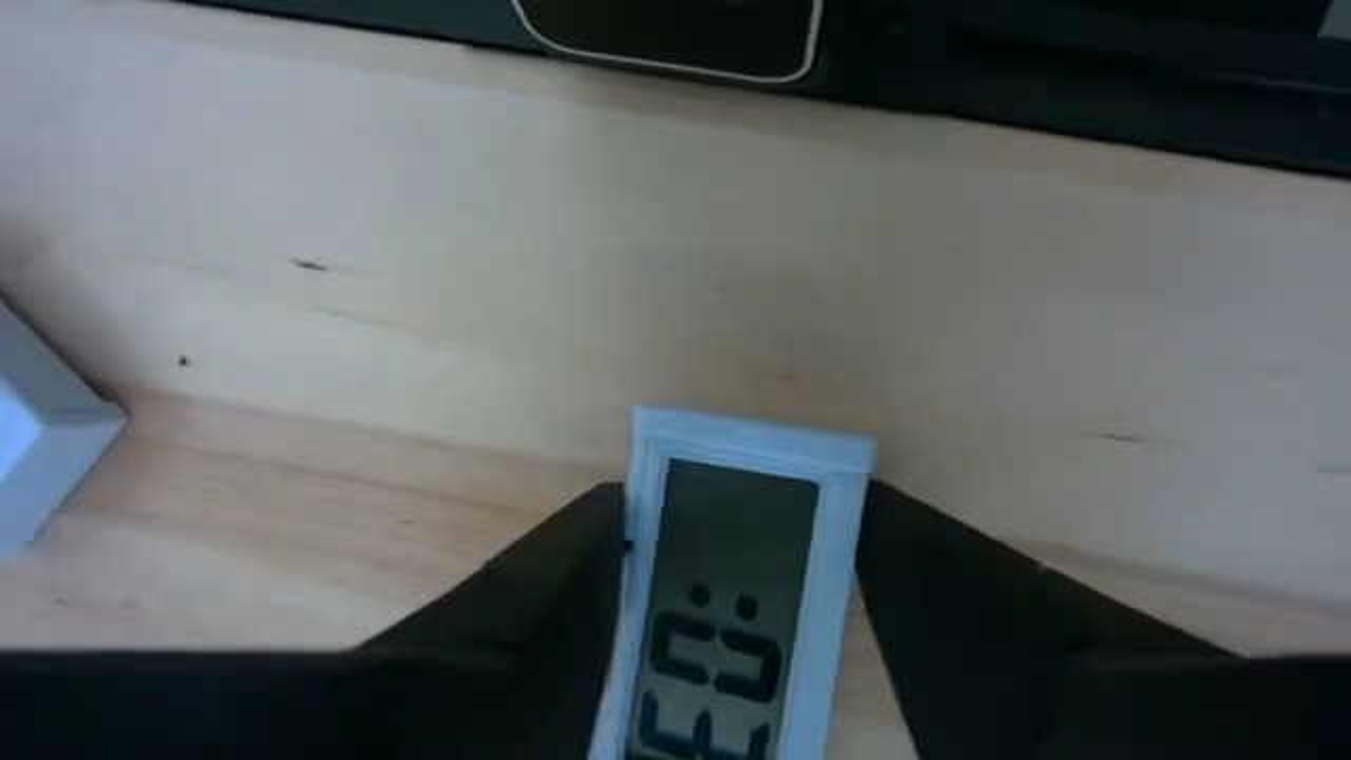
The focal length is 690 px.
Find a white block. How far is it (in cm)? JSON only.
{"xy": [58, 423], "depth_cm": 10.0}
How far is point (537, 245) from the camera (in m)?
0.104
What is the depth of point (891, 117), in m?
0.097
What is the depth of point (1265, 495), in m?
0.092
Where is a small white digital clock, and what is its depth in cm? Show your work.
Position in the image: (744, 516)
Opposite edges: (625, 583), (845, 612)
Apparent span = √((845 - 625)² + (612 - 583)²) = 222 px
Physical span ≈ 2.9 cm
Distance = focal length × physical span / apparent span = 690 × 2.9 / 222 = 9.0 cm
